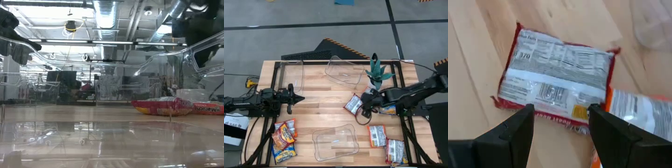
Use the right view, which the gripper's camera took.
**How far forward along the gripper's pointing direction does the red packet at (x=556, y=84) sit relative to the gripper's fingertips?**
~0.039 m.

